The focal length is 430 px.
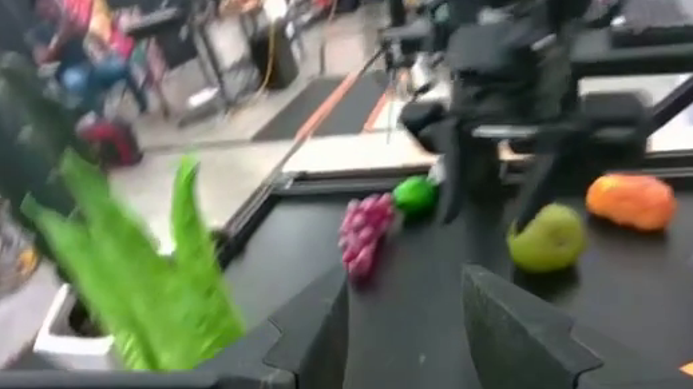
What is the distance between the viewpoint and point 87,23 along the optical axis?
11.741 ft

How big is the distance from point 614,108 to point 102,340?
16.15 inches

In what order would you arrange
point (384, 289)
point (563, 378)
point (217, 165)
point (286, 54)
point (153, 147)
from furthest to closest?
point (286, 54), point (153, 147), point (217, 165), point (384, 289), point (563, 378)

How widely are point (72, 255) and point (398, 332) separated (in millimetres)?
323

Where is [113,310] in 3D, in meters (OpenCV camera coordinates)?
(-0.115, 0.057, 0.216)

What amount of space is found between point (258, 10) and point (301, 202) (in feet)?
12.663

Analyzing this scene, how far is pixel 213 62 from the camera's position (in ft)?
13.442

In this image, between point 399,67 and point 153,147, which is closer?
point 399,67

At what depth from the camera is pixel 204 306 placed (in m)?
0.216

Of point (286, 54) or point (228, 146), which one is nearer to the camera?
point (228, 146)

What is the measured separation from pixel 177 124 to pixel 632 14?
393.3 cm

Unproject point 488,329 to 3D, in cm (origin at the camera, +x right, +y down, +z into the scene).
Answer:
(2.9, 2.7, 8.5)

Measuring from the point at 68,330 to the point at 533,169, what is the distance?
39.8 centimetres

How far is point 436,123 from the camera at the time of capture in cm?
35.0

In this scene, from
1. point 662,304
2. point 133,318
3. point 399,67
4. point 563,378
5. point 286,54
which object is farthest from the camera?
point 286,54

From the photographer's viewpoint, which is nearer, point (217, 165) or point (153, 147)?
point (217, 165)

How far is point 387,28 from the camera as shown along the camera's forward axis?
1.076 metres

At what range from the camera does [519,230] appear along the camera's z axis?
0.974 feet

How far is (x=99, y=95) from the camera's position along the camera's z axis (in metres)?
3.734

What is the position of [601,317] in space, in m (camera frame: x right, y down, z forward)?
(0.247, 0.119, 0.402)

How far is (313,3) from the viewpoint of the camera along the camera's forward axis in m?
4.827

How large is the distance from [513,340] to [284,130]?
3350mm

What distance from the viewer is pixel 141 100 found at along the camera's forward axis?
408.6cm
